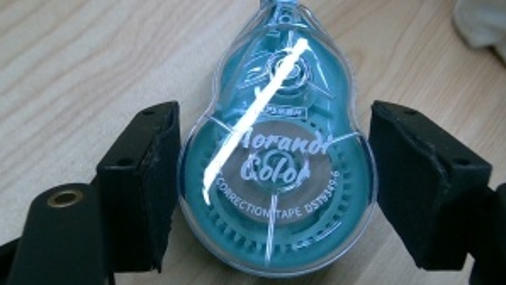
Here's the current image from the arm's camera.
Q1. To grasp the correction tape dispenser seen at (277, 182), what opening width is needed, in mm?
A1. Roughly 44 millimeters

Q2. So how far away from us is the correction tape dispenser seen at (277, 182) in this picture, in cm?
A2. Roughly 8.6 centimeters

